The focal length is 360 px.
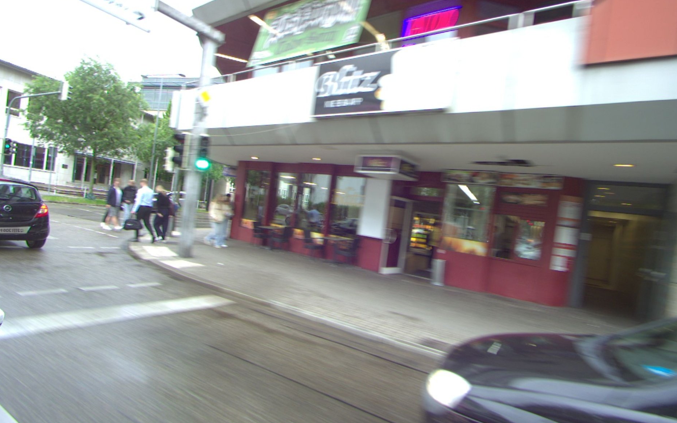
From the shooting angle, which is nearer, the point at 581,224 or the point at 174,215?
the point at 581,224

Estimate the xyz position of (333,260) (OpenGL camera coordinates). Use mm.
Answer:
(-151, -1483, -11123)

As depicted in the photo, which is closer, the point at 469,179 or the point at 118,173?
the point at 469,179

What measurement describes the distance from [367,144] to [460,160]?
6.85 feet

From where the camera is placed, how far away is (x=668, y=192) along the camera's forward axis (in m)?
7.41

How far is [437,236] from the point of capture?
37.9 feet

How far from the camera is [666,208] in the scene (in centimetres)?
740

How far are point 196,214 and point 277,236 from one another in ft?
13.3

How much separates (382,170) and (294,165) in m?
5.31

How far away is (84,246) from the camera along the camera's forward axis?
9.30 metres

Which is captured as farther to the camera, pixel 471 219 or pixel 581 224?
pixel 471 219

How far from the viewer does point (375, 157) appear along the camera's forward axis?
7.94 m

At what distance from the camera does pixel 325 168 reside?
11.5 m

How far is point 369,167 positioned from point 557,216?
14.2ft

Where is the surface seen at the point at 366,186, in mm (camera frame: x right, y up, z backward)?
(809, 699, -10250)

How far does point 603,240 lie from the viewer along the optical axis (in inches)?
704

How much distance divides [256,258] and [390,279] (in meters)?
3.81

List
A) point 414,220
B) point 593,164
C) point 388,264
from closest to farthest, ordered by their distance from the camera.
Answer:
point 593,164 → point 388,264 → point 414,220

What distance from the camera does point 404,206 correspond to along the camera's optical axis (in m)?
10.5

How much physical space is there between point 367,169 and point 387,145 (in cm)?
95

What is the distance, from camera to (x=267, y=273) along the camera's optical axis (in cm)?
818

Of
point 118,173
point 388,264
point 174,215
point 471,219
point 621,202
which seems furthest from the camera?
point 118,173

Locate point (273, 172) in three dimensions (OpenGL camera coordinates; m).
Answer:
(-2.37, 1.35, -13.10)
